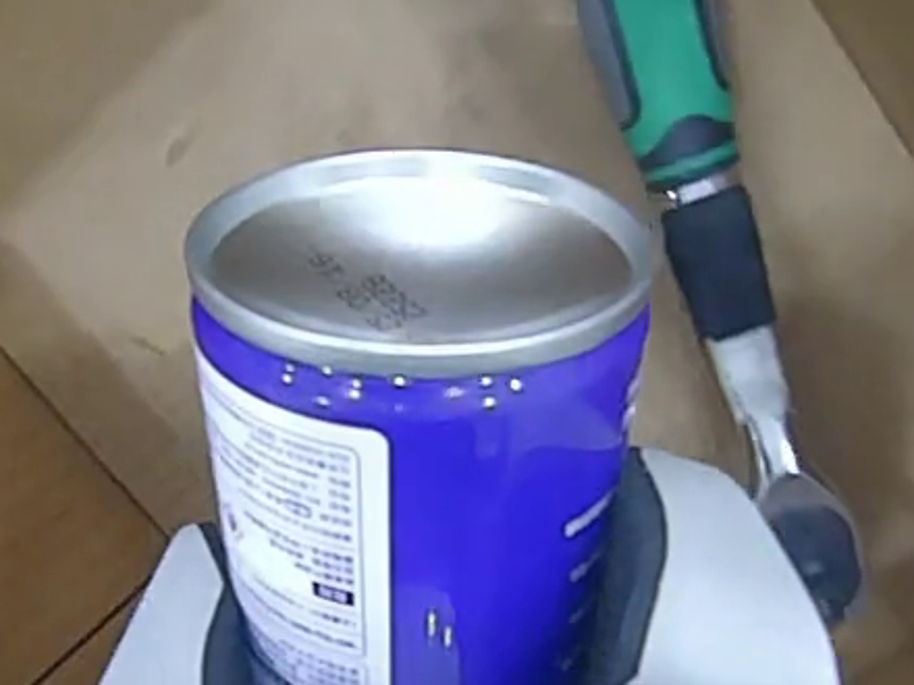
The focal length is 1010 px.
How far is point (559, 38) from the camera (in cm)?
23.6
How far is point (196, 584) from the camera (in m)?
0.112
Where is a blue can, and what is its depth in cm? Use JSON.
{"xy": [416, 333], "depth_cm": 8.5}
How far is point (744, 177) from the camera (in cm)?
24.0
